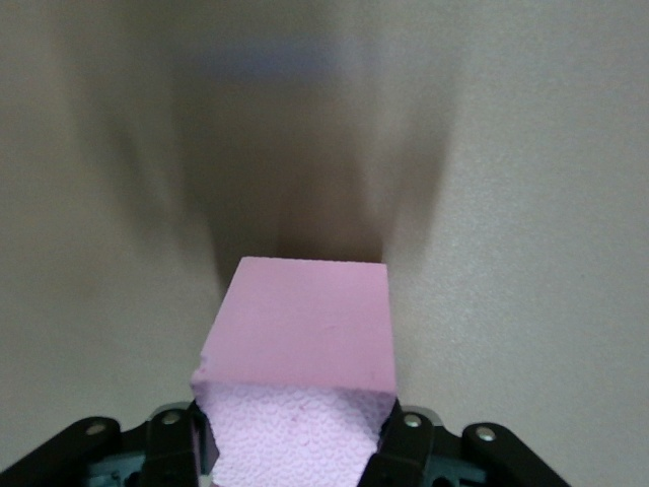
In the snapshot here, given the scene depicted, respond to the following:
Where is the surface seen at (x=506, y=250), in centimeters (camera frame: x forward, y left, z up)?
(15.6, -7.1, -0.1)

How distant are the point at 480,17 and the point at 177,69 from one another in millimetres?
105

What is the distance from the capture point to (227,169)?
0.513 ft

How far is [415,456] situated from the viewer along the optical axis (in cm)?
9.5

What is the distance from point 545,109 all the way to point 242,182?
0.113m

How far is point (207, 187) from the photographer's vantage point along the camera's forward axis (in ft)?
0.528

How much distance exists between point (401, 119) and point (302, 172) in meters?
0.042

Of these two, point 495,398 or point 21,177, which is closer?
point 21,177

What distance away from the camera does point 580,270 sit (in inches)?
6.15

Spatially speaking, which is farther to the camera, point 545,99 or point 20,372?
point 20,372

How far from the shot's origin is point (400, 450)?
9.7 centimetres

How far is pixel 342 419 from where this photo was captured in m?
0.114

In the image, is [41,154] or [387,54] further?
[41,154]

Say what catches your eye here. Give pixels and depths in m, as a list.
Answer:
- pink matte foam cube (305,355): 0.117 m

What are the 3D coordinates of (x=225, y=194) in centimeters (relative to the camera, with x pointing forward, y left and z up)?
(16.1, 4.2, 2.2)

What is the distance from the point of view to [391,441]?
10.3 cm

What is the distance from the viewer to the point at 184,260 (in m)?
0.178

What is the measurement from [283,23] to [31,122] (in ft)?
0.365
